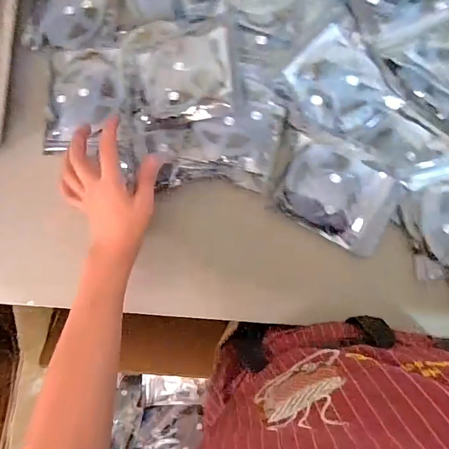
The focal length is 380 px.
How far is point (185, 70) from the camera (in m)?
0.49
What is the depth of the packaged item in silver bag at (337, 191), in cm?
49.7
